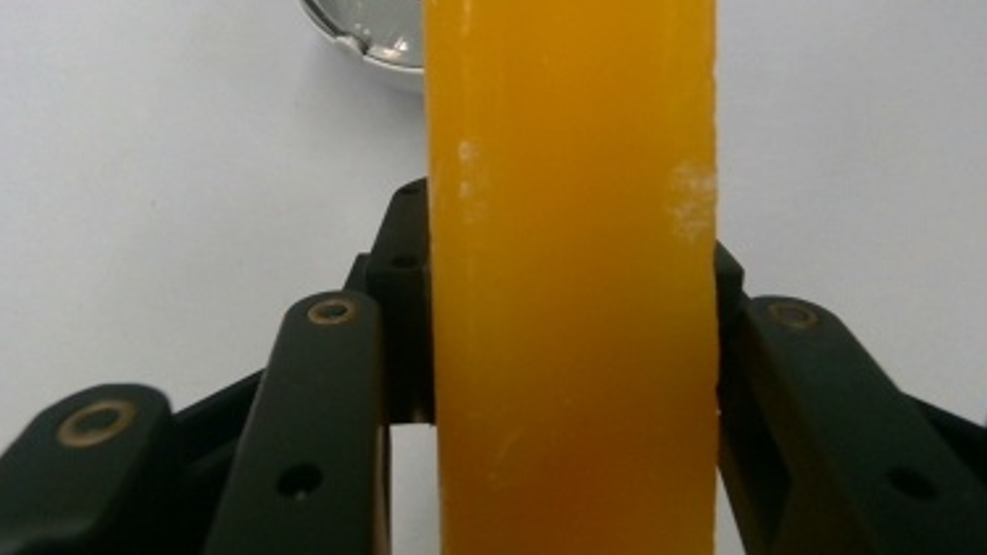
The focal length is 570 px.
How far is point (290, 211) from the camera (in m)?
0.213
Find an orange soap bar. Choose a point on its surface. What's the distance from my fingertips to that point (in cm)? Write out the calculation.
Where the fingertips would meet: at (517, 214), depth ≈ 10.8 cm
Orange soap bar: at (572, 6), depth ≈ 6.9 cm
Ahead = object depth − fingertip depth = 6.9 − 10.8 = -3.9 cm
Right of the fingertips ≈ 0.5 cm
Down from the fingertips ≈ -2.3 cm
Straight-line distance = √(ahead² + right² + down²) = √((-3.9)² + 0.5² + (-2.3)²) = 4.6 cm
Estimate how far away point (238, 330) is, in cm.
20.7
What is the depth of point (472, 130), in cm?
7.1
